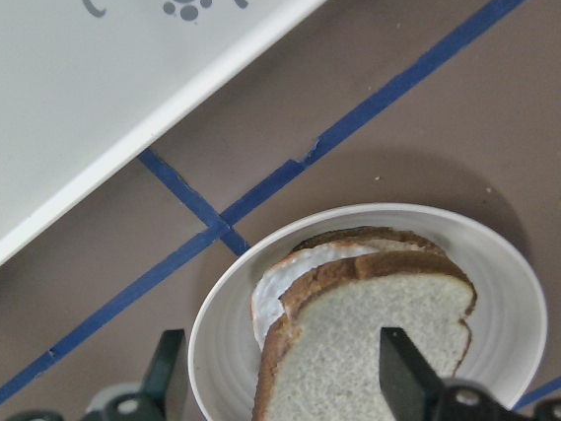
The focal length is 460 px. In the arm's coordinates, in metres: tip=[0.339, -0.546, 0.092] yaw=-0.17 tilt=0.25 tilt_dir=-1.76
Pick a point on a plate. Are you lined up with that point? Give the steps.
Plate: pixel (507, 321)
Spot straight below the gripper: (271, 244)
Gap right in the picture ≈ 0.136 m
Gap up in the picture ≈ -0.059 m
Picture right, in the arm's axes = (cos(yaw), sin(yaw)) = (cos(-0.17), sin(-0.17)) = (0.986, -0.169)
Picture up, in the arm's axes = (-sin(yaw), cos(yaw)) = (0.169, 0.986)
Move = gap right × picture right + gap up × picture up = 0.136 × (0.986, -0.169) + (-0.059) × (0.169, 0.986) = (0.124, -0.081) m
Target = tip + move = (0.339, -0.546) + (0.124, -0.081) = (0.463, -0.627) m
Length of the move = √(0.124² + (-0.081)²) = 0.148 m
Lined up (within 0.02 m)? 0.148 ≥ 0.02, so no
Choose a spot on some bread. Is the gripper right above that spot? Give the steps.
Bread: pixel (318, 372)
Spot straight below the gripper: (271, 244)
Gap right in the picture ≈ 0.022 m
Gap up in the picture ≈ -0.060 m
Picture right, in the arm's axes = (cos(yaw), sin(yaw)) = (cos(-0.17), sin(-0.17)) = (0.986, -0.169)
Picture up, in the arm's axes = (-sin(yaw), cos(yaw)) = (0.169, 0.986)
Move = gap right × picture right + gap up × picture up = 0.022 × (0.986, -0.169) + (-0.060) × (0.169, 0.986) = (0.012, -0.063) m
Target = tip + move = (0.339, -0.546) + (0.012, -0.063) = (0.351, -0.609) m
Length of the move = √(0.012² + (-0.063)²) = 0.064 m
Lined up (within 0.02 m)? 0.064 ≥ 0.02, so no
